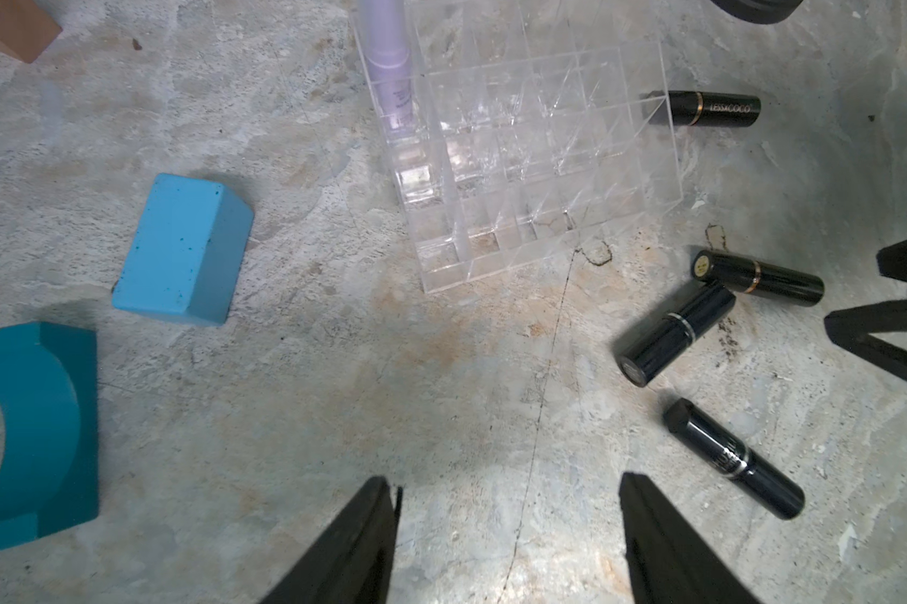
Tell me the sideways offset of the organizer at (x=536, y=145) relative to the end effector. Looks like 1.8 cm to the right.
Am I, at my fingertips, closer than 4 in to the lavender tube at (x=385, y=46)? No
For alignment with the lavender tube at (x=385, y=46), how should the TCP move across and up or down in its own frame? Go 4.6 cm to the left and 10.3 cm up.
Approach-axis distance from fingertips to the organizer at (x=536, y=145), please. That'd be 17.9 cm.
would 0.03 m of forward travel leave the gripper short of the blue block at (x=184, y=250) Yes
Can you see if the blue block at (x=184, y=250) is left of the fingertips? Yes
